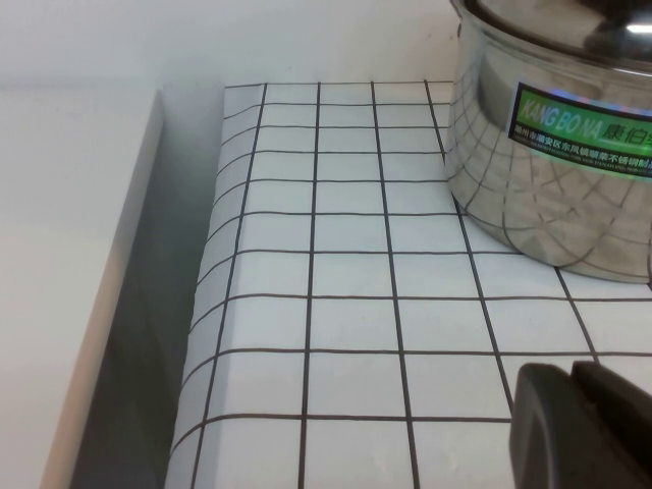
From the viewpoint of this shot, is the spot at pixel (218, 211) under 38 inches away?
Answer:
yep
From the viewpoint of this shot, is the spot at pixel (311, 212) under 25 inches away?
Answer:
yep
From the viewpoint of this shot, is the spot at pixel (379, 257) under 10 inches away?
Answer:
nope
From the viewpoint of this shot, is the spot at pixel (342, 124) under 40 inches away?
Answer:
yep
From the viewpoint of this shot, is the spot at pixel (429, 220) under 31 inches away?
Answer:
yep
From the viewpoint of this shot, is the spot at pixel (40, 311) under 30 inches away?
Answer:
yep
